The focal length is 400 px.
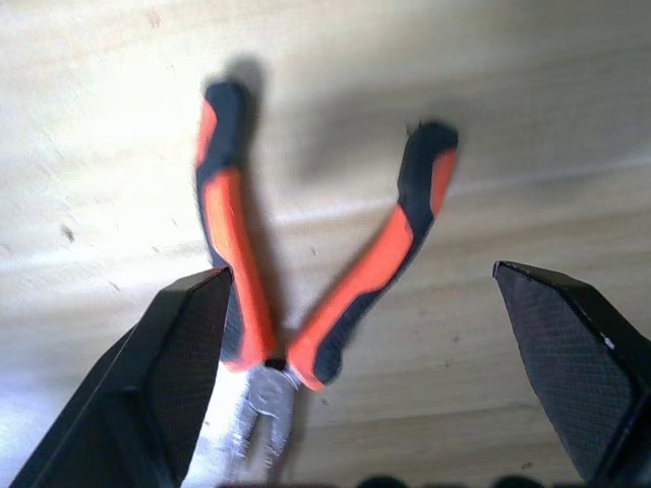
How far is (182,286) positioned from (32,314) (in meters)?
0.117

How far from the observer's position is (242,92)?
4.89 inches

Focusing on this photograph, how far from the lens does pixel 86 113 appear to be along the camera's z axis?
0.140 meters

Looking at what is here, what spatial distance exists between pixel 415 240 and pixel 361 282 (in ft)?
0.071

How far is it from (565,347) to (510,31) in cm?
10.2

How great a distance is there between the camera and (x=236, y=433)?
0.156 metres

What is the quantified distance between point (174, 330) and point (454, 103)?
0.364 feet

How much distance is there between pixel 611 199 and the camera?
0.134m

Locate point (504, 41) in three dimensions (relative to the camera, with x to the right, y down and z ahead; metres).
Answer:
(0.058, -0.066, 0.127)

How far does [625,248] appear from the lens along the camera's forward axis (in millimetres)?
137

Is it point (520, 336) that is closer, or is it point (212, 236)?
point (520, 336)

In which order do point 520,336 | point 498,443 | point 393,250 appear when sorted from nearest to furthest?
point 520,336 < point 393,250 < point 498,443

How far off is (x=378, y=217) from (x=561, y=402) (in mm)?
79

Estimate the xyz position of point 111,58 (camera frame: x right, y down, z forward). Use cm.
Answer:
(-7.3, -6.5, 13.6)

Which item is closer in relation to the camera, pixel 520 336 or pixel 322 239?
pixel 520 336

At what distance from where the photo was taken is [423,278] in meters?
0.141

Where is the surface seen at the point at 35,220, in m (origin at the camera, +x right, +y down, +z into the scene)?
(-0.109, -0.010, 0.149)

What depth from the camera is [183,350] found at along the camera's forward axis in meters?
0.072

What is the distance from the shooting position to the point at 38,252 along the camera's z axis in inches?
5.96

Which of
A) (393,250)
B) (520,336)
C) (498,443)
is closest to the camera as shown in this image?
(520,336)

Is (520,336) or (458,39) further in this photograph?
(458,39)

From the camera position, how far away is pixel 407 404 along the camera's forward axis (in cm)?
15.1

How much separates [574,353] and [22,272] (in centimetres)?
18.2
